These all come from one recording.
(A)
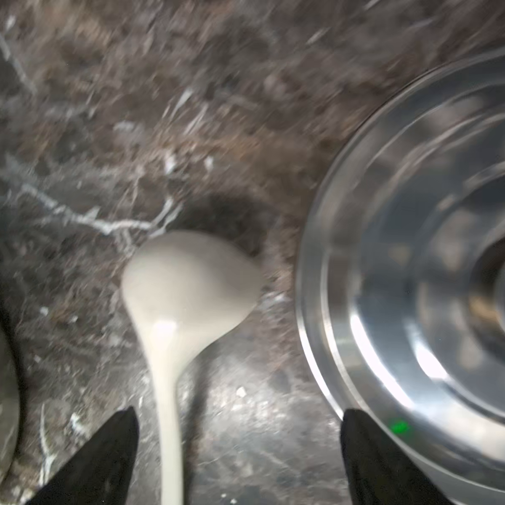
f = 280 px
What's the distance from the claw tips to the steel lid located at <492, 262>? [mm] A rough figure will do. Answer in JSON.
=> {"answer_mm": 163}
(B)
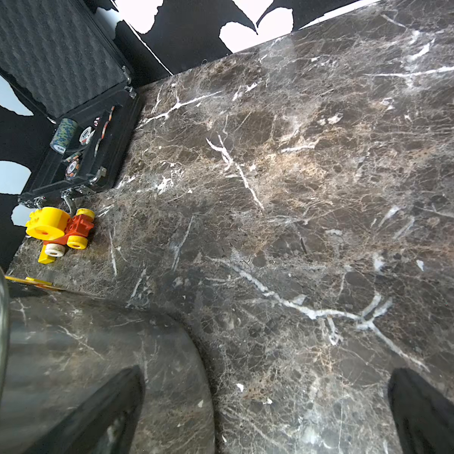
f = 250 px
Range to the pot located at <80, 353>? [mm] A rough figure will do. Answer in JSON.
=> {"answer_mm": 166}
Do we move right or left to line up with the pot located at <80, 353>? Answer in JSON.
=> {"answer": "left"}
